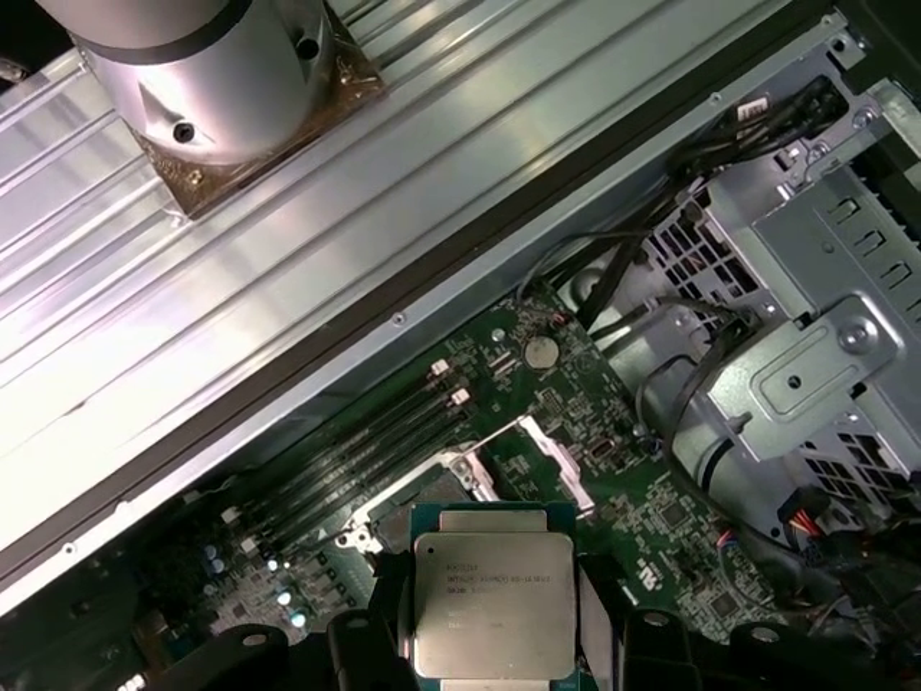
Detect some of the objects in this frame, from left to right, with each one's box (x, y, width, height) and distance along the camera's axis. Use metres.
1. green computer motherboard: [138, 295, 628, 346]; 0.328 m
2. metal CPU socket: [413, 518, 164, 163]; 0.147 m
3. black cable bundle: [550, 76, 298, 252]; 0.232 m
4. black cable bundle: [662, 318, 135, 239]; 0.272 m

